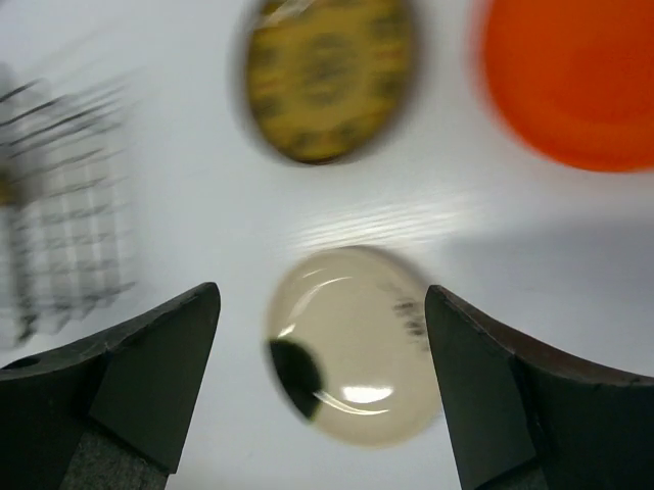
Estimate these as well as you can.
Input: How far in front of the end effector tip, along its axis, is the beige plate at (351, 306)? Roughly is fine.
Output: 8 cm
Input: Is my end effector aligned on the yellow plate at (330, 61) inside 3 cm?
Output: yes
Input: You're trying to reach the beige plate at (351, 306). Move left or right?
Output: right
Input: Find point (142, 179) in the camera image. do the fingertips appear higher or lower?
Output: lower
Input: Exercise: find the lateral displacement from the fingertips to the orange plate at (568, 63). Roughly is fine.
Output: 14 cm right
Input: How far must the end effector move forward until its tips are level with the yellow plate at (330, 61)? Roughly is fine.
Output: 22 cm
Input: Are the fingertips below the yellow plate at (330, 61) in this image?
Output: yes
